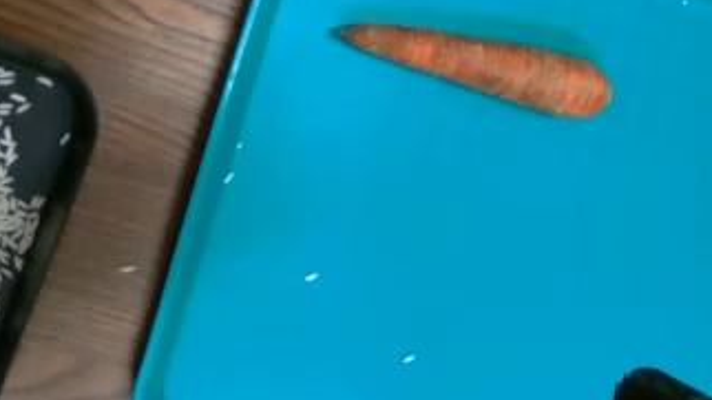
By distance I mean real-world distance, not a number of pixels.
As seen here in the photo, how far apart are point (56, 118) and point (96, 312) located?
0.282ft

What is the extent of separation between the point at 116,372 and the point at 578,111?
23.5 cm

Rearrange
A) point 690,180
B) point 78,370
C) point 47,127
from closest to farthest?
1. point 47,127
2. point 78,370
3. point 690,180

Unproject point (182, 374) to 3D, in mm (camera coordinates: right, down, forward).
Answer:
(-78, 77, 319)

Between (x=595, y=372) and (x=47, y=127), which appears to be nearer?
(x=47, y=127)

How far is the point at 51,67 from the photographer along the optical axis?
0.27m

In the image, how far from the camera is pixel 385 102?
1.060 ft

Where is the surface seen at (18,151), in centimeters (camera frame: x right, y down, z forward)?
(-13.6, -1.9, 27.6)

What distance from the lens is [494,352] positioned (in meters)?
0.37

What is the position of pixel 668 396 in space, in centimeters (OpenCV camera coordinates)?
(3.6, 2.3, 9.1)

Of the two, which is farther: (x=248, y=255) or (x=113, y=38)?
(x=248, y=255)

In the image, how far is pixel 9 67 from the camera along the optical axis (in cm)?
26.9

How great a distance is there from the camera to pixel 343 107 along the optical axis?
1.041ft

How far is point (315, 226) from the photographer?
0.32m

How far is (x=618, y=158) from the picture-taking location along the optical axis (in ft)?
1.21

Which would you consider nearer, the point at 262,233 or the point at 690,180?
the point at 262,233

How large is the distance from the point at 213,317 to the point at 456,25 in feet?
0.56

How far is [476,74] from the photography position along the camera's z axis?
0.31 meters

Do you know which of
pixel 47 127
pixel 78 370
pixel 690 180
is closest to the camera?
pixel 47 127

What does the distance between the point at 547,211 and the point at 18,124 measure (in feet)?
0.80

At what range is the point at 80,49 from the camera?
28.0 cm

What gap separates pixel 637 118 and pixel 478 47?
0.10 meters

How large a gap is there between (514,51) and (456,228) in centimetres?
8.6
